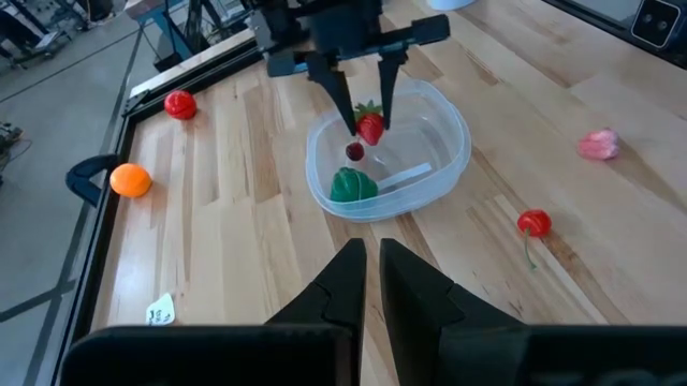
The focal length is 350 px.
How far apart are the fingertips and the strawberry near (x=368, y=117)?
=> I'd put it at 28.0 centimeters.
